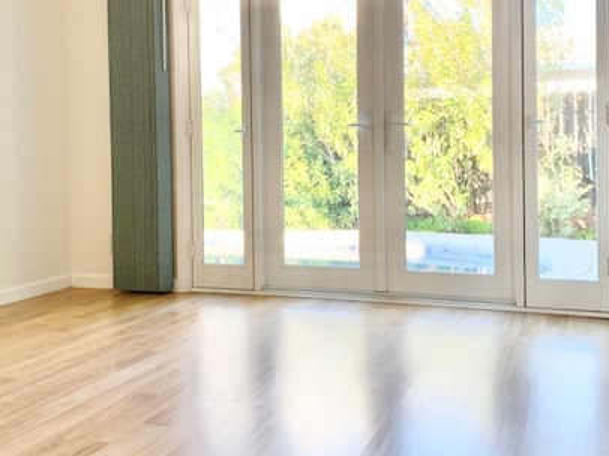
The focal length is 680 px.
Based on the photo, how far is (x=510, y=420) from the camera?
2.24m

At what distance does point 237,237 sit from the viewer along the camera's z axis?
4.41 meters

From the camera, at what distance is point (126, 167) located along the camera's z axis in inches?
175

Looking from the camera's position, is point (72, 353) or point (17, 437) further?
point (72, 353)

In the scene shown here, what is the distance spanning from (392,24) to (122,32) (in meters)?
1.77

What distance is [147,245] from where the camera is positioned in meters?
4.43

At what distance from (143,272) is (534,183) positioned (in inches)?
97.1

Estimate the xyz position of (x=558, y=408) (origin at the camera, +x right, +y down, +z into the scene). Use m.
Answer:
(0.85, 0.60, 2.35)

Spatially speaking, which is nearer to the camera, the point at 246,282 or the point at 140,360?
the point at 140,360

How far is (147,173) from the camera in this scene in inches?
173

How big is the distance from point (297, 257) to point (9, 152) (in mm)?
1935

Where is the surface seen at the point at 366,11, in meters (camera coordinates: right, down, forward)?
(0.37, -1.29, 4.01)

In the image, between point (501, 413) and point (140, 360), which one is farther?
point (140, 360)

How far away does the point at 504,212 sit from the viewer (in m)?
3.82

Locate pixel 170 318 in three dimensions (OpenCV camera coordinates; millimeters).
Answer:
(-737, 494, 3776)

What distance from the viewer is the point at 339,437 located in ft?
6.91

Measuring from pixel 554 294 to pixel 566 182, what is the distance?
24.1 inches

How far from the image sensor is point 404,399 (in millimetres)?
2444

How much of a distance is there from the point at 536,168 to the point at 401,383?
1676mm

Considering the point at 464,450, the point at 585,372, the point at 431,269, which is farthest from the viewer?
the point at 431,269

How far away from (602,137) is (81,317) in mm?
2968

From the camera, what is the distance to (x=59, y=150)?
4.65m

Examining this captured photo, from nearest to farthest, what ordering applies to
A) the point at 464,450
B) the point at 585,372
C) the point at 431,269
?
the point at 464,450 → the point at 585,372 → the point at 431,269
